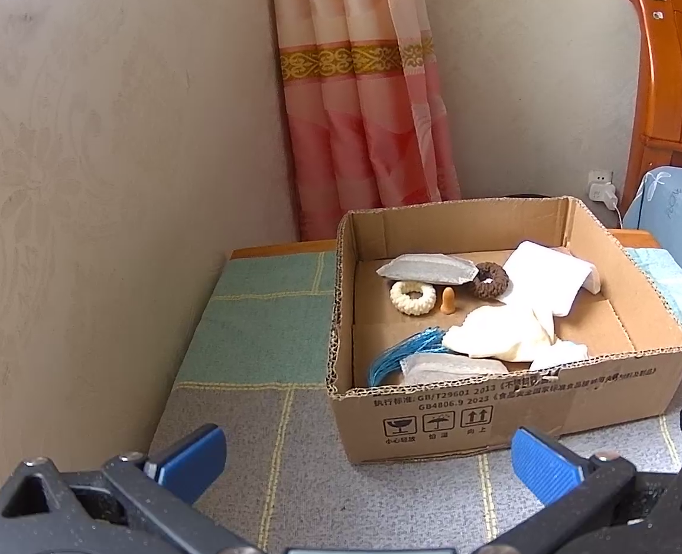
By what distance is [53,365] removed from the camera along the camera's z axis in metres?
0.25

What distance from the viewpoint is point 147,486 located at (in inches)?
3.04

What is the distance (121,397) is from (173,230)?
183 mm

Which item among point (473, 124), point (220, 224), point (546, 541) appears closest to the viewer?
point (546, 541)

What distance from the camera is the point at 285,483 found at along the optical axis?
11.31 inches

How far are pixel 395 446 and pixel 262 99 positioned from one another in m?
0.65

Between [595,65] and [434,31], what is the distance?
19.24 inches

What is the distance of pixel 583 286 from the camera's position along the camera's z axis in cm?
38.7

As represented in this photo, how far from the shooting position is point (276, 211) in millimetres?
808

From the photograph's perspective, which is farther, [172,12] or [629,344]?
[172,12]

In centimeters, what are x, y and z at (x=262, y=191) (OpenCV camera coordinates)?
(-13.2, -14.4, 72.7)

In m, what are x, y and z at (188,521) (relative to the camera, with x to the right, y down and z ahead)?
(-0.028, 0.042, 0.066)

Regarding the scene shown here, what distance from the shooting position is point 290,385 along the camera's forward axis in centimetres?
36.3

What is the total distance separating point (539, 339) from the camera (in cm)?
31.1

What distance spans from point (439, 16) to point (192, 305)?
1.04 metres

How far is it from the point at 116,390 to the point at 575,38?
4.427 feet

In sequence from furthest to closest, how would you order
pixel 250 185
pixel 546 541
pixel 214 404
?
pixel 250 185 → pixel 214 404 → pixel 546 541

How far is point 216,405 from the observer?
356 millimetres

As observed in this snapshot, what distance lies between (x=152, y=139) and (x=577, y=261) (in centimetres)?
41.9

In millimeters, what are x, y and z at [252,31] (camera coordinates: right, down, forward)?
(-156, -425, 668)

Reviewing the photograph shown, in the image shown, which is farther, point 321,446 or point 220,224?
point 220,224

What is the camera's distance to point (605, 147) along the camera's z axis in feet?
3.86

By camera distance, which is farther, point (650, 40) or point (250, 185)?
point (650, 40)
